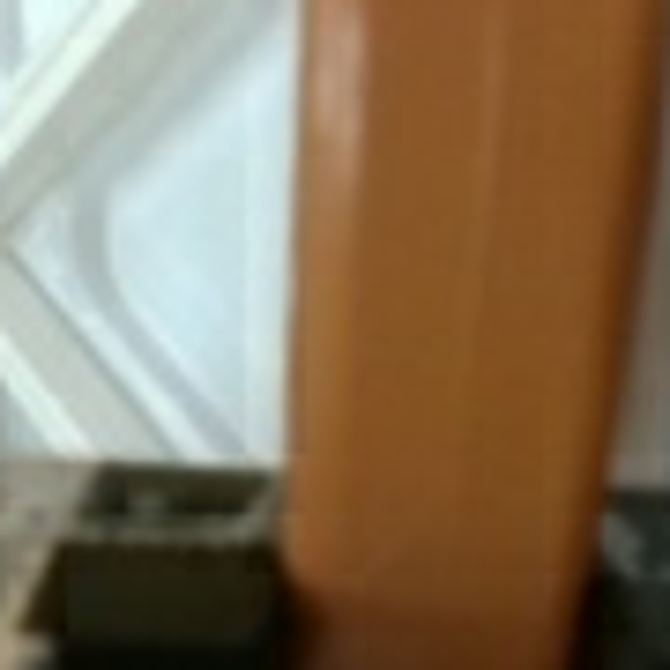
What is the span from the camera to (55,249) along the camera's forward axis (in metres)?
0.183

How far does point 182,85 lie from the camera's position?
6.20 inches

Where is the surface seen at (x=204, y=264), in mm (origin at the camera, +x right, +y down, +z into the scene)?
(-19, -10, 165)

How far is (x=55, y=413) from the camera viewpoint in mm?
166

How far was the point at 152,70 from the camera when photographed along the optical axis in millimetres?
154

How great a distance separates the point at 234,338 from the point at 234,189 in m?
0.022

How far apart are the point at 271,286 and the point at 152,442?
0.101 feet

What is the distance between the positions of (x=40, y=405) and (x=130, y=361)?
1.5 cm

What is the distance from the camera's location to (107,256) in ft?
0.596

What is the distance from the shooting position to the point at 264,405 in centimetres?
16.0

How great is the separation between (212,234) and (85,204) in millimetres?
29

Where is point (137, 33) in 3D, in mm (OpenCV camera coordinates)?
(-24, -37, 142)

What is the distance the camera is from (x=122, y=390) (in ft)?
0.561

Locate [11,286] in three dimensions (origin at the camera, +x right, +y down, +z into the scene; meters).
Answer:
(-0.051, -0.007, 0.180)

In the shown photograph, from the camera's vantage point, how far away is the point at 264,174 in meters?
0.150

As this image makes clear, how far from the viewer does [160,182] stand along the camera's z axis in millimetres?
168
